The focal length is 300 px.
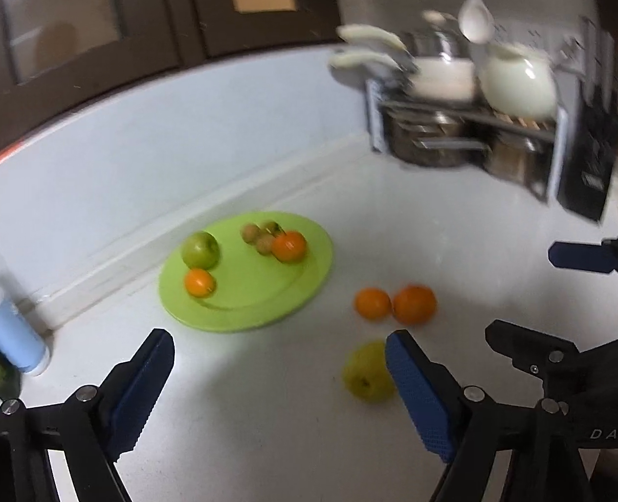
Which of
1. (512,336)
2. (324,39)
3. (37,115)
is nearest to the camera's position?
(512,336)

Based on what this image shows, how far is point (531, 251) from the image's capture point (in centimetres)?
33.0

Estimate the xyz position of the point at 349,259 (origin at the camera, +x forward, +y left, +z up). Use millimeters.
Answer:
(370, -51, -11)

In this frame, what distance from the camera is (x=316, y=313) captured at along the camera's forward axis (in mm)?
307

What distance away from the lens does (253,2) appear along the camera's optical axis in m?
0.416

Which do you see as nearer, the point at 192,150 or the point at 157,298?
the point at 157,298

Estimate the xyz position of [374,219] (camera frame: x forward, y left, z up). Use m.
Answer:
(0.435, -0.097, 0.046)

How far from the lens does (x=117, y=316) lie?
1.089 feet

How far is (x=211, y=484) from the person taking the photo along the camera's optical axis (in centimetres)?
17.0

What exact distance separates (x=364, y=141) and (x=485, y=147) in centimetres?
26.7

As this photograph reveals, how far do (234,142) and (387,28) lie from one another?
471 mm

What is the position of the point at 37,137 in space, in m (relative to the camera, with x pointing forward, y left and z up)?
(0.237, 0.331, 0.144)

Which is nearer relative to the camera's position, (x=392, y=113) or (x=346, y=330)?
(x=346, y=330)

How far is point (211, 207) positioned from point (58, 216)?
23.5 cm

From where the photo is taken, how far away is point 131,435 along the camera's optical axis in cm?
6.2

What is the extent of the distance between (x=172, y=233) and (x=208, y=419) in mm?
285

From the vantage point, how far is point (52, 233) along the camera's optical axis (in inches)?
11.52

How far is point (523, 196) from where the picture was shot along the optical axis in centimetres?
44.1

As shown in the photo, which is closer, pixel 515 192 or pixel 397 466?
pixel 397 466

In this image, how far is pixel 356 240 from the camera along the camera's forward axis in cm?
39.9

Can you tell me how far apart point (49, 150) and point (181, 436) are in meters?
0.363

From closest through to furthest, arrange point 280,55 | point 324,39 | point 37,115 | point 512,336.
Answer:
point 512,336, point 37,115, point 280,55, point 324,39

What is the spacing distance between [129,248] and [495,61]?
2.166 feet
